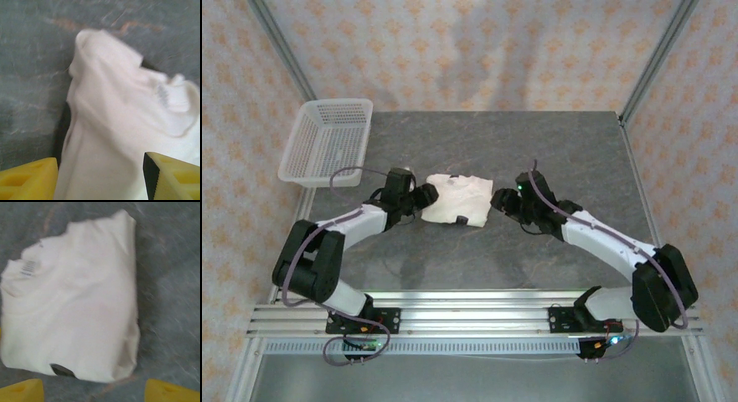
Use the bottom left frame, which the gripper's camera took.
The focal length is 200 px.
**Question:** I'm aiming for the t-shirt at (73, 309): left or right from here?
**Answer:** Left.

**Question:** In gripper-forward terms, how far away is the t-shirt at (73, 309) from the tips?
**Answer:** Still 12.1 cm.

